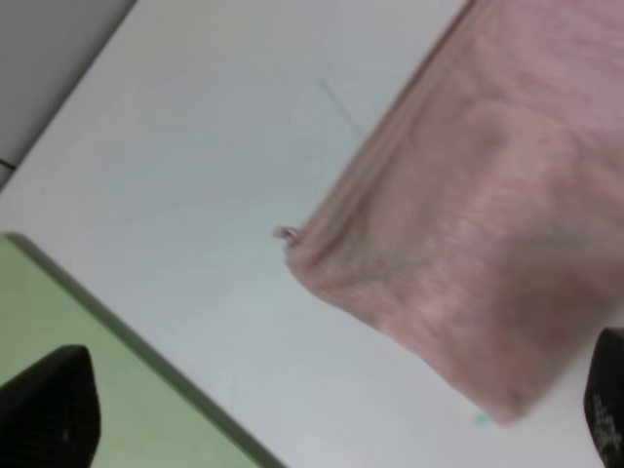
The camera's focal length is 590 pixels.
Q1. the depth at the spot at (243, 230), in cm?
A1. It's 41.9 centimetres away.

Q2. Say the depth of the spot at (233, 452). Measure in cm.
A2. The depth is 37.7 centimetres.

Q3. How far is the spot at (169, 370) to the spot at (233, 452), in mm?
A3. About 74 millimetres apart.

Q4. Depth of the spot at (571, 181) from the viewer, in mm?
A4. It's about 327 millimetres away.

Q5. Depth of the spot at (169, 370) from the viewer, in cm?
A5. Depth: 41.1 centimetres.

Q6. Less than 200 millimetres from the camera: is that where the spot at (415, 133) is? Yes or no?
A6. no

